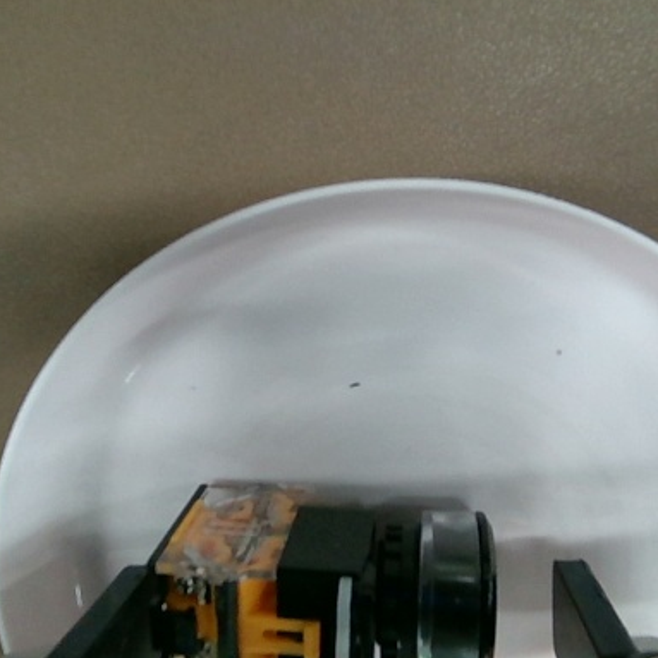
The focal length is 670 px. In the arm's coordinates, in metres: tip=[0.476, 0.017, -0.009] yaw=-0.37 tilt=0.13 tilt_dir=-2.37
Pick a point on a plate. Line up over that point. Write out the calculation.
Plate: at (483, 346)
Spot straight below the gripper: (356, 574)
Offset right in the picture ~ 0.029 m
Offset up in the picture ~ 0.060 m
Picture right, in the arm's axes = (cos(yaw), sin(yaw)) = (cos(-0.37), sin(-0.37)) = (0.932, -0.362)
Picture up, in the arm's axes = (-sin(yaw), cos(yaw)) = (0.362, 0.932)
Move = offset right * picture right + offset up * picture up = 0.029 * (0.932, -0.362) + 0.060 * (0.362, 0.932) = (0.049, 0.045) m
Goal = tip + move = (0.476, 0.017) + (0.049, 0.045) = (0.525, 0.062) m
Distance to move = sqrt(0.049**2 + 0.045**2) = 0.067 m
Lined up already (within 0.02 m)? 0.067 >= 0.02, so no
